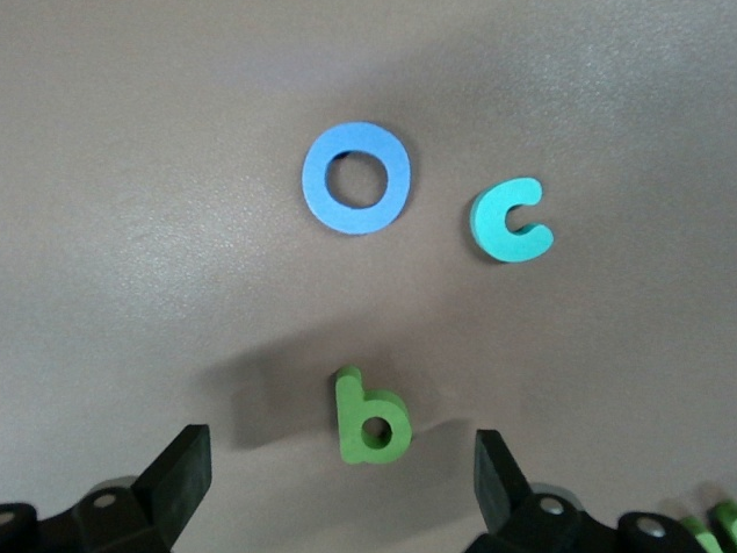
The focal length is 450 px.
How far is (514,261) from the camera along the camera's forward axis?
0.473 ft

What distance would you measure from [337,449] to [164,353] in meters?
0.070

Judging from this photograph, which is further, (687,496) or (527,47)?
(687,496)

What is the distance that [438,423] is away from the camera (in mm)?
157

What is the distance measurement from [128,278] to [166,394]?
0.043 meters

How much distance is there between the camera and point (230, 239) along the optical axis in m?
0.147

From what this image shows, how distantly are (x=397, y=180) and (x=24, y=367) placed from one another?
148 mm

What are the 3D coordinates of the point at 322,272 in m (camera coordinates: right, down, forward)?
(-0.015, -0.001, 0.148)

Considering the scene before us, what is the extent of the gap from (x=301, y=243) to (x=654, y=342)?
12.1cm

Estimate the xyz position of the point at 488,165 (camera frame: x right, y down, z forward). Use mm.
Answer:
(37, -34, 139)

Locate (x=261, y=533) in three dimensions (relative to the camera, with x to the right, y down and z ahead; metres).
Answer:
(-0.041, 0.099, 0.171)

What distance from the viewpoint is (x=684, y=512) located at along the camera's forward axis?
0.525 feet

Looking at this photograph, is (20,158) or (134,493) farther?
(20,158)

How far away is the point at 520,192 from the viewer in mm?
132

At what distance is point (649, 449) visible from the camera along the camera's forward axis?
156 millimetres

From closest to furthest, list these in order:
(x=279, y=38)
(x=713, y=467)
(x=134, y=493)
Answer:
(x=134, y=493), (x=279, y=38), (x=713, y=467)

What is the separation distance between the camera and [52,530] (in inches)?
3.97

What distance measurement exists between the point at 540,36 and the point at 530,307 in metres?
0.082

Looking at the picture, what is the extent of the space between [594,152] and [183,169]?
0.420ft

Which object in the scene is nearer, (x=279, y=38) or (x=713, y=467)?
(x=279, y=38)

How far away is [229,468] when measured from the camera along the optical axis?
16.5 cm

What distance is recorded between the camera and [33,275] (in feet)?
0.502

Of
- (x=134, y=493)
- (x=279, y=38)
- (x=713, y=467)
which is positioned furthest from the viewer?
(x=713, y=467)
